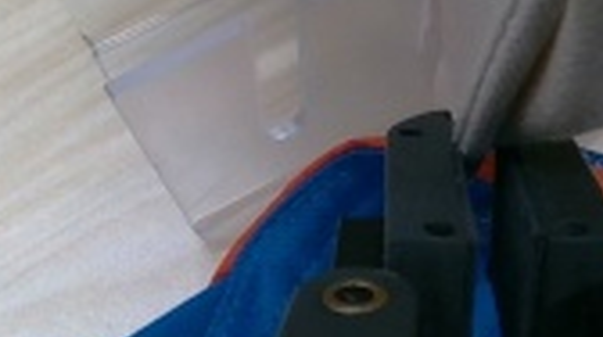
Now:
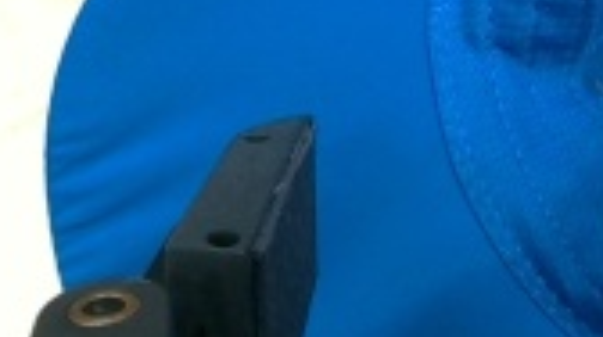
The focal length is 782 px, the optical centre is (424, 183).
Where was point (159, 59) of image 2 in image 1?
out of view
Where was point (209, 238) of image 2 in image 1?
on the gripper
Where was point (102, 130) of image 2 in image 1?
out of view
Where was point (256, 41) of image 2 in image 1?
out of view
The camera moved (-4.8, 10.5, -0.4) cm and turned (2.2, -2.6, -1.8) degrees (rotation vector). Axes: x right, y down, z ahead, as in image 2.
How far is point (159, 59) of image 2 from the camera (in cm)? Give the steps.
In image 1: out of view, so can't triangulate
Depth by eye ≈ 12.4 cm
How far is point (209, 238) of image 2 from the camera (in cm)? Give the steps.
In image 1: it moves with the camera, so can't triangulate
Depth by eye ≈ 7.7 cm
